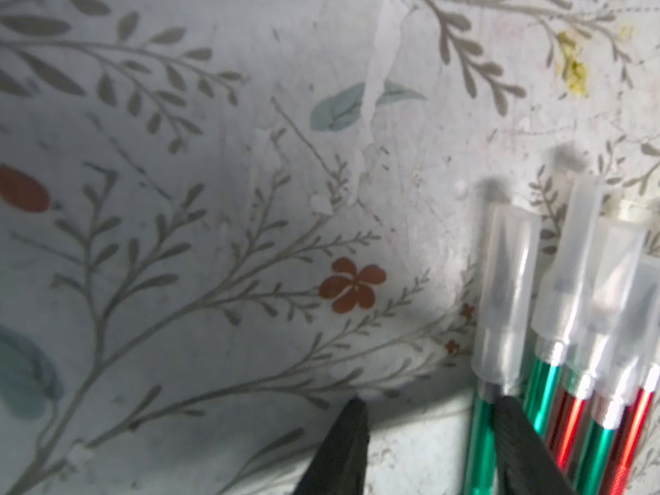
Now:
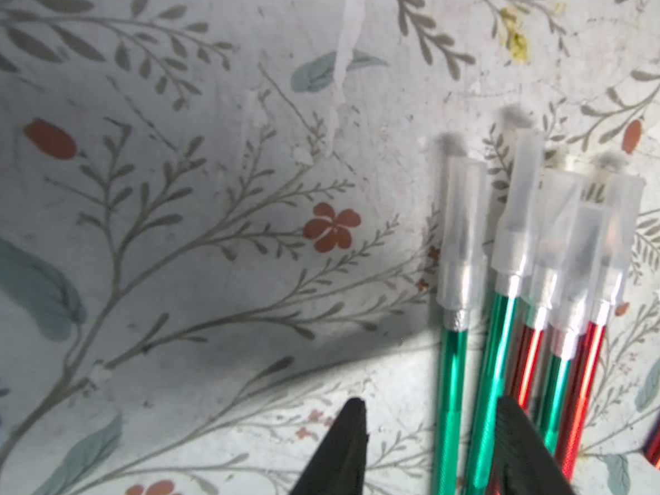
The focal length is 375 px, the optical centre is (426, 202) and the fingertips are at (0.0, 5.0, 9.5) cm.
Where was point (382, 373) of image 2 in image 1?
[403, 442]
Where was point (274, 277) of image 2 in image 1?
[284, 342]
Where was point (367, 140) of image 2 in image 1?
[397, 186]
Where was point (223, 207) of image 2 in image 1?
[227, 265]
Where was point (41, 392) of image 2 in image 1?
[10, 477]
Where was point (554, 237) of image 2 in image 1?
[607, 297]
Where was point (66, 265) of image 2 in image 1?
[38, 334]
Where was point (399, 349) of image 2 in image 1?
[423, 417]
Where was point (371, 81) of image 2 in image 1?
[404, 117]
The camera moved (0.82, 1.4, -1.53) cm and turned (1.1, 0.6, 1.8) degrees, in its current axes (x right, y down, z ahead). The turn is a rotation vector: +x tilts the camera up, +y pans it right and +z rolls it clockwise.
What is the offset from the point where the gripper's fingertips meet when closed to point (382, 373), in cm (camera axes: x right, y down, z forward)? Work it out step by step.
Same point in image 1: (403, 442)
Lens distortion: small
With the camera's turn undone = (403, 442) rotated by (-1.1, -0.6, -1.8) degrees = (407, 453)
Disparity in y = 453 - 373 = 80 px
Pixels from centre = 453 - 202 = 251 px
Depth = (focal length * move down - pixels from centre * move ahead) / disparity = (375 * 1.4 - 251 * (-1.53)) / 80 = (525 - (-384.03)) / 80 = 909.03 / 80 = 11.4 cm
Right of the camera: about -1.3 cm
Down from the camera: about 4.8 cm
Offset = (right, down, depth) - fingertips = (-1.3, 4.8, 11.4) - (0.0, 5.0, 9.5) = (-1.3, -0.2, 1.9) cm
Is that point where the fingertips would close? no
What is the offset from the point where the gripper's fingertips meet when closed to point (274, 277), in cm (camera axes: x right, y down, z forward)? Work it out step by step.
Same point in image 1: (284, 342)
Lens distortion: small
With the camera's turn undone = (284, 342) rotated by (-1.1, -0.6, -1.8) degrees = (283, 355)
Disparity in y = 355 - 277 = 78 px
Pixels from centre = 355 - 202 = 153 px
Depth = (focal length * move down - pixels from centre * move ahead) / disparity = (375 * 1.4 - 153 * (-1.53)) / 78 = (525 - (-234.09)) / 78 = 759.09 / 78 = 9.7 cm
Right of the camera: about -4.0 cm
Down from the camera: about 1.8 cm
Offset = (right, down, depth) - fingertips = (-4.0, 1.8, 9.7) - (0.0, 5.0, 9.5) = (-4.0, -3.2, 0.2) cm
Is that point where the fingertips would close? no
